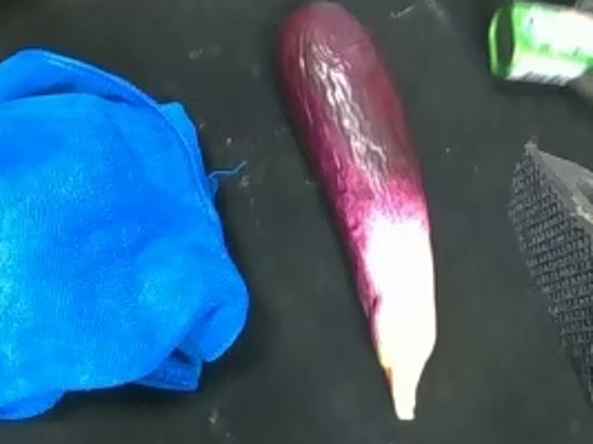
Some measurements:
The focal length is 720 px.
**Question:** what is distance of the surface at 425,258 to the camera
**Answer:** Maybe 29.3 centimetres.

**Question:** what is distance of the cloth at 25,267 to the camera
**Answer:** Maybe 23.1 centimetres.

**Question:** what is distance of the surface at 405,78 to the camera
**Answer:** Maybe 34.1 centimetres.

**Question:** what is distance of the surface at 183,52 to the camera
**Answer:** Maybe 31.4 centimetres.

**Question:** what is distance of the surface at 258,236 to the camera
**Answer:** Maybe 30.4 centimetres.

